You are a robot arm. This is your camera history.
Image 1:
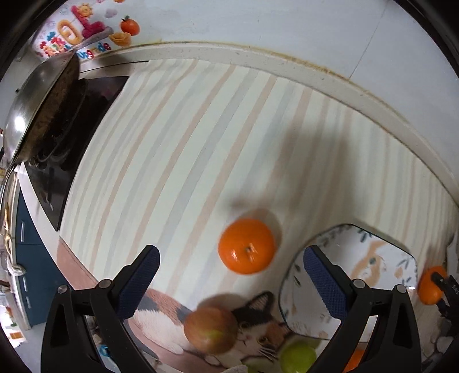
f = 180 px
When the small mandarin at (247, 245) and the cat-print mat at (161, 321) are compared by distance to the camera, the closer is the small mandarin.
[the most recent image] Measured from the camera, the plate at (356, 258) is 0.195 m away.
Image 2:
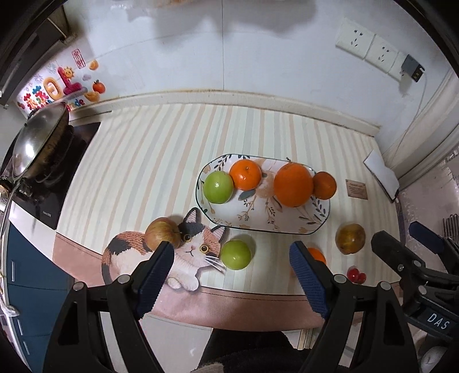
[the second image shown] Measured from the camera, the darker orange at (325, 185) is 0.303 m away.
